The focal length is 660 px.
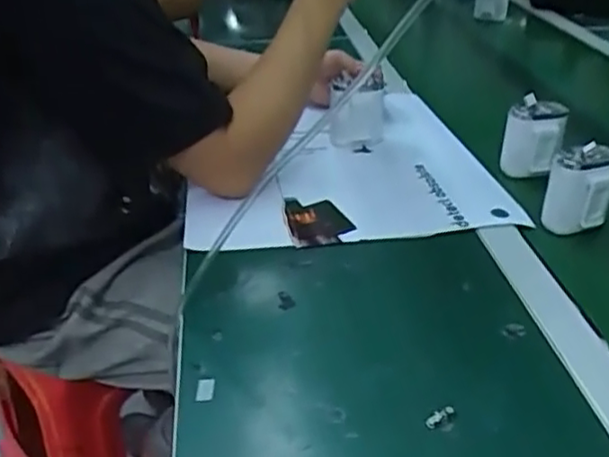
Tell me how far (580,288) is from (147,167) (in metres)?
0.518

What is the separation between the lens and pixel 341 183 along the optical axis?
2.677ft

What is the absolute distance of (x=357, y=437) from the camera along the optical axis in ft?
1.508

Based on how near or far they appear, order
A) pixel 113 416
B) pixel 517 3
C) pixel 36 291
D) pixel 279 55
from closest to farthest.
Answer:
pixel 279 55
pixel 36 291
pixel 113 416
pixel 517 3

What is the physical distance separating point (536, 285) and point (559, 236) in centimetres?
11.7

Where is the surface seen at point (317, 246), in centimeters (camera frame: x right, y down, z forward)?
(1.3, 1.8, 65.9)

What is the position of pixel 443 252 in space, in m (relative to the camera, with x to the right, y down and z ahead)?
(0.131, 0.023, 0.628)

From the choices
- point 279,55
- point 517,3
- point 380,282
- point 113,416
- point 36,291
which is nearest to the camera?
point 380,282

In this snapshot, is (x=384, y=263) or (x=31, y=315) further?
(x=31, y=315)

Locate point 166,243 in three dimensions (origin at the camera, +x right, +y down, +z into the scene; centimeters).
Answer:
(-18.5, 2.0, 89.5)

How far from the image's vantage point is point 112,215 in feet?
2.592

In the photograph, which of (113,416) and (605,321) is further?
(113,416)

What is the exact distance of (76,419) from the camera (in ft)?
3.126

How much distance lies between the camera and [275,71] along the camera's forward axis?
2.410 ft

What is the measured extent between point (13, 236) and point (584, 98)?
1.425 m

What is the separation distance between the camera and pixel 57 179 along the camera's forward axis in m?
0.784

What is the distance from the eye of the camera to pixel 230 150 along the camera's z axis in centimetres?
73.1

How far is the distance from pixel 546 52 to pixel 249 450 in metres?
1.366

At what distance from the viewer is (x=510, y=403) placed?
1.632ft

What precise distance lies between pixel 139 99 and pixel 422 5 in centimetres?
111.9

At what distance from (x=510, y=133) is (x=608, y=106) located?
1.089m

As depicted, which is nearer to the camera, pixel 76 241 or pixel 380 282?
pixel 380 282

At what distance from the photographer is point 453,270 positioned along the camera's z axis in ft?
1.951
